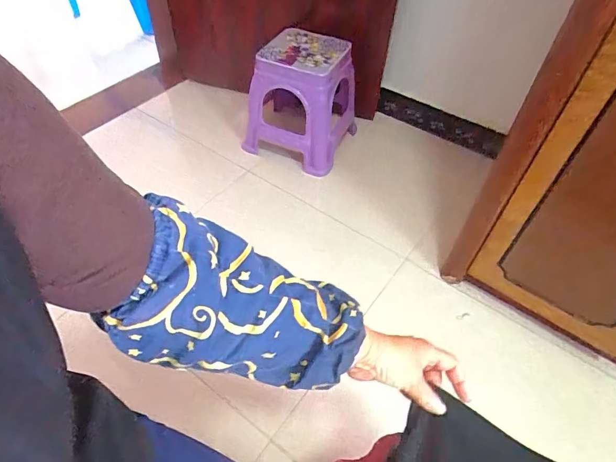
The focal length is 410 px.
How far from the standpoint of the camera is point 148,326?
281 millimetres

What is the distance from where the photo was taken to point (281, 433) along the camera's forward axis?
855 millimetres

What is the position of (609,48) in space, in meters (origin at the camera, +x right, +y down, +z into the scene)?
(0.454, -0.275, 0.637)

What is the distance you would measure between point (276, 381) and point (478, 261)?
0.771 meters

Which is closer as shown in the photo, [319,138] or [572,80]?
[572,80]

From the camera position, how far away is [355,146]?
1413mm

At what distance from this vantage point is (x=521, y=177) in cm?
84.0

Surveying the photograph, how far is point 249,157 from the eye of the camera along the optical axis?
54.48 inches

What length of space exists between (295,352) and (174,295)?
14.3cm

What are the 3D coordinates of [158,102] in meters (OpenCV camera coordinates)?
(-0.585, -0.502, 1.575)

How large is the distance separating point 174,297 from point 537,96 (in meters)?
0.738

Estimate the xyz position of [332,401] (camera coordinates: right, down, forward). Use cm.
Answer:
(5.1, 35.8, 86.2)

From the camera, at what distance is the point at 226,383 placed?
2.813ft

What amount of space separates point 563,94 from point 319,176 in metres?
0.760

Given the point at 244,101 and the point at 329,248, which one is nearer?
the point at 329,248

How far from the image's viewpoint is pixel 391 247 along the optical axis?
1.194 meters

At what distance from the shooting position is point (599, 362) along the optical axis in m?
0.974

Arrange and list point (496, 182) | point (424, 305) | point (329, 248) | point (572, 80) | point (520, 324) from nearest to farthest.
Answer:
point (572, 80) < point (496, 182) < point (520, 324) < point (424, 305) < point (329, 248)

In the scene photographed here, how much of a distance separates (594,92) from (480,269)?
474mm

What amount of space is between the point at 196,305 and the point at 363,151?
1162mm

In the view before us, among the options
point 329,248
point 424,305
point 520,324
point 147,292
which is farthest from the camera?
point 329,248

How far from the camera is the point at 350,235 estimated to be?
124.4 centimetres
